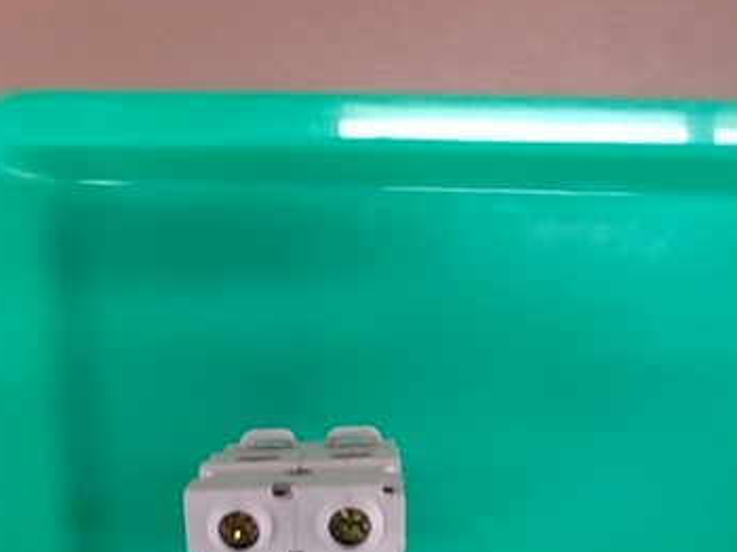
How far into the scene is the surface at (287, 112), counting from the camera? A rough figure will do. 223 mm
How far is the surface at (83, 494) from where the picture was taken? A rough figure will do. 269 mm
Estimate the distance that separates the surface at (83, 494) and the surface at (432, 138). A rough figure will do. 165 mm
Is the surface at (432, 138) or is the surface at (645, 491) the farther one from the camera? The surface at (645, 491)
